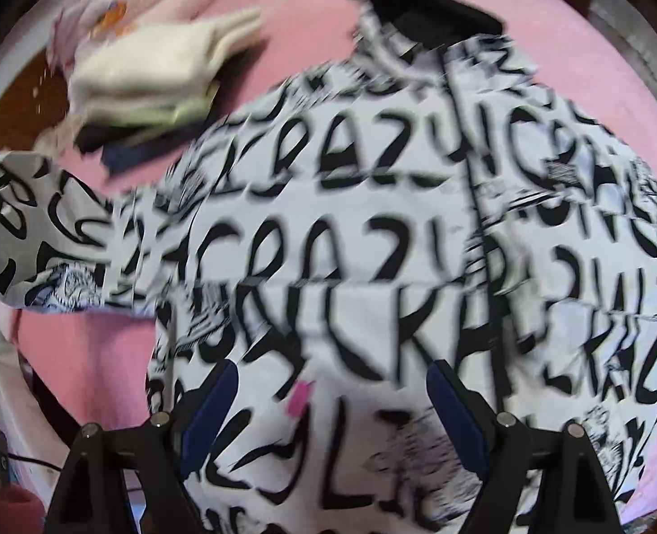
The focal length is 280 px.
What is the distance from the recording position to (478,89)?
0.246m

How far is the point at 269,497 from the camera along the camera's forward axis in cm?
18.7

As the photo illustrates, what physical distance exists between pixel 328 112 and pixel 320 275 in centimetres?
18.8

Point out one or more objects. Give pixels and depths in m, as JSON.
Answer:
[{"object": "black-and-white lettered jacket", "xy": [376, 256], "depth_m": 0.225}]

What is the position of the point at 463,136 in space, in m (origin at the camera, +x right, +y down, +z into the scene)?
(0.138, -0.137, 0.238)

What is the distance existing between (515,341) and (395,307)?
0.105m

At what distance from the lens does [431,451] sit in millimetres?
160

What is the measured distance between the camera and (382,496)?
6.47 inches

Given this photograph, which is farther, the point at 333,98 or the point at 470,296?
the point at 333,98

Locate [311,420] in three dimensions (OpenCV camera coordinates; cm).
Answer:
(-1.5, 12.6, 20.3)

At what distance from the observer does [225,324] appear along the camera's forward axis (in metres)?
0.246

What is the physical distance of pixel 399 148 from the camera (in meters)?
0.247

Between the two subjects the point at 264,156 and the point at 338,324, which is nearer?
the point at 338,324

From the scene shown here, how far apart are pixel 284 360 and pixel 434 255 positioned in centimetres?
15.3

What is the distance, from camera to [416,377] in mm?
186

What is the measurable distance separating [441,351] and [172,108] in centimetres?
44.1

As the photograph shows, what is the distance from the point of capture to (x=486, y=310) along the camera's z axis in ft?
0.630
